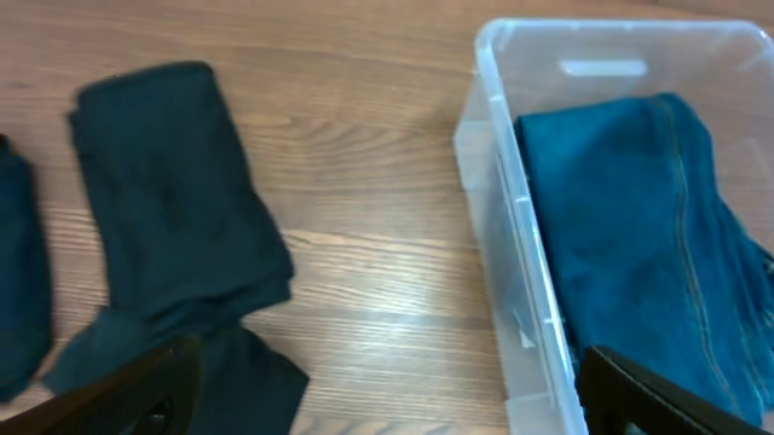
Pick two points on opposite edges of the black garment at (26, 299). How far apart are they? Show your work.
Physical size ~ 18.9 cm
Endpoints: (26, 162), (26, 387)
Size in the image = 387 - 162 = 225 px
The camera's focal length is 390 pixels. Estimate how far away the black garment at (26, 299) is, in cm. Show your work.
Distance from the camera = focal length * physical size / size in the image = 390 * 18.9 / 225 = 32.8 cm
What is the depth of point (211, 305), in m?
0.31
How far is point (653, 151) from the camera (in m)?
0.37
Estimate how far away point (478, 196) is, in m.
0.38
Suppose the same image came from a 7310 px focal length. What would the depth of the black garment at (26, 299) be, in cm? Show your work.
Distance from the camera = focal length * physical size / size in the image = 7310 * 18.9 / 225 = 614.0 cm
